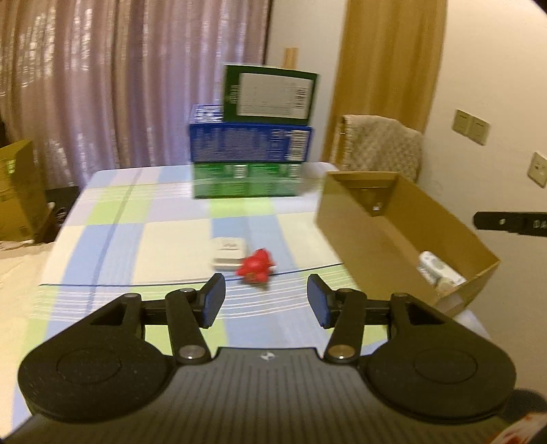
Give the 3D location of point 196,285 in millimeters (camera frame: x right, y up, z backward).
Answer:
(-117, -111, -398)

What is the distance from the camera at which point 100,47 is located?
37.88 inches

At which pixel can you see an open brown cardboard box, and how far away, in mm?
[369, 236], 381 mm

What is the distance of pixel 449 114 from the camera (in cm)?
77.9

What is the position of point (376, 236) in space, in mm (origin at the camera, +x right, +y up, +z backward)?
(166, -30, -366)

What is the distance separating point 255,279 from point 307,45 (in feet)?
3.018

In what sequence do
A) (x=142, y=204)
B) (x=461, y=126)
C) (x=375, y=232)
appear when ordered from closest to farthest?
1. (x=375, y=232)
2. (x=142, y=204)
3. (x=461, y=126)

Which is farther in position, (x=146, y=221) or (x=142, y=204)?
(x=142, y=204)

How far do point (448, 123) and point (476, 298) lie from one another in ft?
2.345

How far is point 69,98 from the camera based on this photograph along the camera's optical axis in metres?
1.055

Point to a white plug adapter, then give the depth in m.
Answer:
(227, 256), 0.423 m

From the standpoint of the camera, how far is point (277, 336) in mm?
335

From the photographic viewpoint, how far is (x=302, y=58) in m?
0.902

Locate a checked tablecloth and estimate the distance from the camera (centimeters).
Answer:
(144, 246), 45.0 centimeters

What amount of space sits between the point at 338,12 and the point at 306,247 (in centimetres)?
74.8

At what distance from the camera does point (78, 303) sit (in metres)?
0.316

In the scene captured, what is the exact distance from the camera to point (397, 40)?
0.658 m

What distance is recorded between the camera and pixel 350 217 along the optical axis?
429 mm

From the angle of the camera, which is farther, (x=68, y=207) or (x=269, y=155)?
(x=68, y=207)

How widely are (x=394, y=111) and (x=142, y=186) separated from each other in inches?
35.53
